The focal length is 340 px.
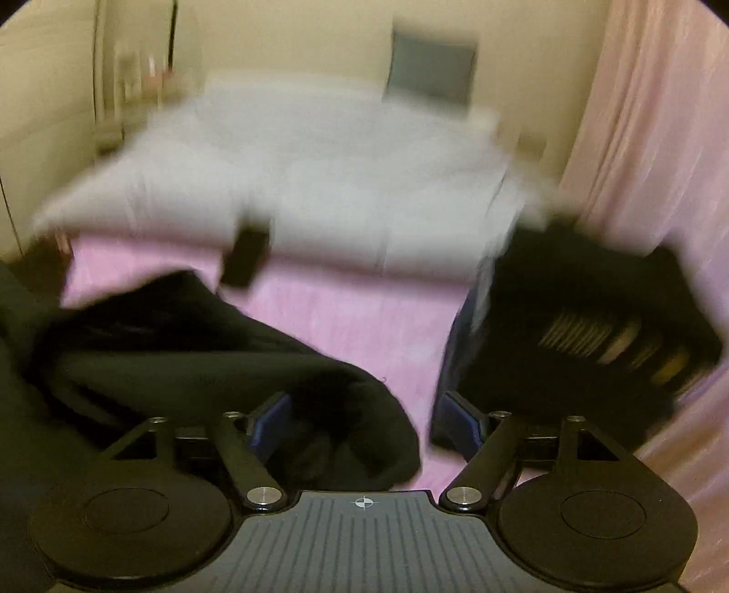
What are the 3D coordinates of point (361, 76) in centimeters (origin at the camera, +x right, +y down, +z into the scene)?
(-4.0, -112.1, 129.0)

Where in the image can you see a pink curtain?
[661, 137]

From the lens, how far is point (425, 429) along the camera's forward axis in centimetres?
48.1

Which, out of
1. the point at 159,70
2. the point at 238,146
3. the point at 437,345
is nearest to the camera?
the point at 437,345

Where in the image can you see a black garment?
[182,347]

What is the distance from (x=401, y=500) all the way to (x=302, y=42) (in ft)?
5.834

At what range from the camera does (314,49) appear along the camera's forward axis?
121.3cm

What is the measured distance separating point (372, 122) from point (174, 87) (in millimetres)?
1170

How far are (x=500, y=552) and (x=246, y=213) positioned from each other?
71.1 centimetres

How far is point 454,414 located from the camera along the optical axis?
0.376 ft

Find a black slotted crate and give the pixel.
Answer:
(592, 329)

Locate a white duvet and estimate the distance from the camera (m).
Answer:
[319, 183], 0.746 m

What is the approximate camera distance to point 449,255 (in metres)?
0.637

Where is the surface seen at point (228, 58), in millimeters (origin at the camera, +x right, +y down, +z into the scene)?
(-711, -1301, 1221)

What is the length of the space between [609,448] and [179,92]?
1.988m

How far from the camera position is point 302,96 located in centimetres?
102.9

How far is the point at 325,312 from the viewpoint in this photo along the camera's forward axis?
2.040 ft

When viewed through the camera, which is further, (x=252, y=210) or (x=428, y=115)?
(x=428, y=115)

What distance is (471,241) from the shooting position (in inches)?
27.03

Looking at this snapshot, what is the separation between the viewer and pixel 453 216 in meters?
0.745

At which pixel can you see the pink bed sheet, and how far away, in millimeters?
(346, 319), 619 millimeters

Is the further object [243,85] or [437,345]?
[243,85]
